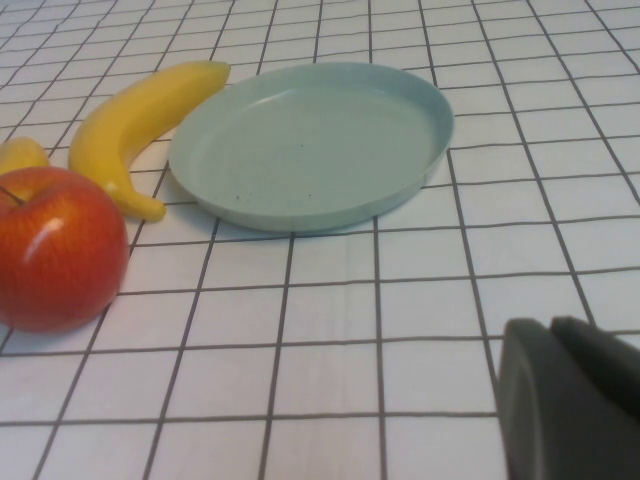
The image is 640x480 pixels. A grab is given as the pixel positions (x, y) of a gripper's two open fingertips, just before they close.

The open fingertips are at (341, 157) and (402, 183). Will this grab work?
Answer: No

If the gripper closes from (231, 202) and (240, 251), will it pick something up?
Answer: No

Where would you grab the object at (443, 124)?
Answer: [[387, 160], [461, 193]]

